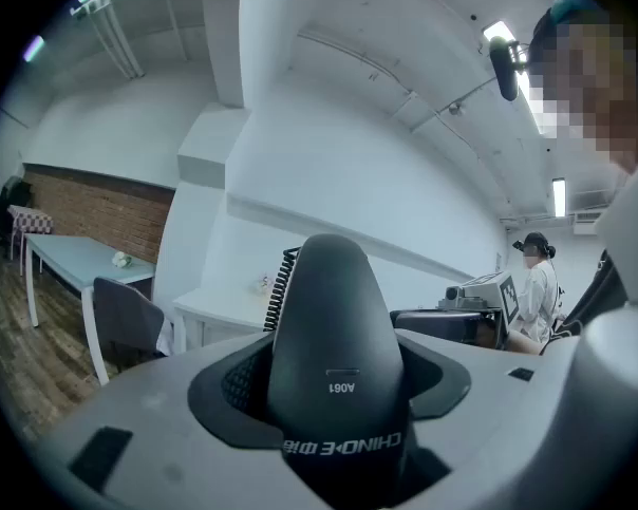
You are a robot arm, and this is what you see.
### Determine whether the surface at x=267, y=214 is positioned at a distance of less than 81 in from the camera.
Yep

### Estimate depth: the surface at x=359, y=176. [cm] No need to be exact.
It's about 140 cm away.

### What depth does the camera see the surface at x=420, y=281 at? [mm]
Estimated at 1820 mm.

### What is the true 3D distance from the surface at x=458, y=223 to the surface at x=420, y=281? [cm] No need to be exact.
Looks like 114 cm.

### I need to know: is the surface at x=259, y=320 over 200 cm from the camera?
Nope

